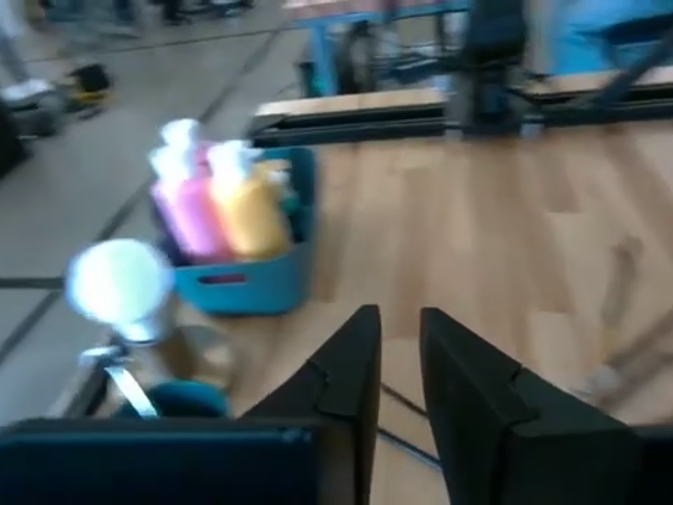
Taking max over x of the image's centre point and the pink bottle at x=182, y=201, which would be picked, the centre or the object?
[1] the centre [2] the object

[1]

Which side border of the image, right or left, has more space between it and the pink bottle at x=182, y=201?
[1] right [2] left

[1]

